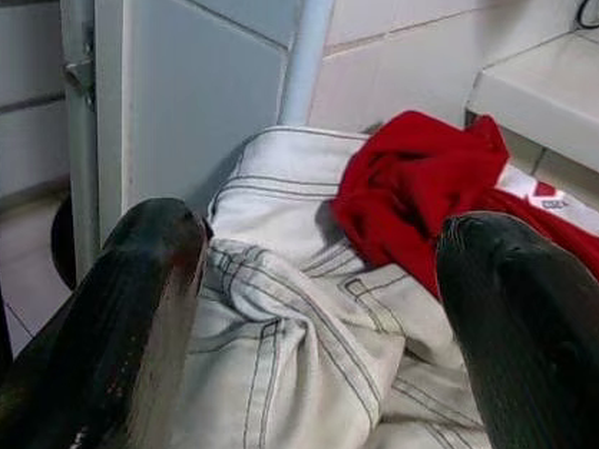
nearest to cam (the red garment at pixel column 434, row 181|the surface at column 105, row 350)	the surface at column 105, row 350
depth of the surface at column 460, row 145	31.9 centimetres
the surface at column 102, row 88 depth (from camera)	37.8 centimetres
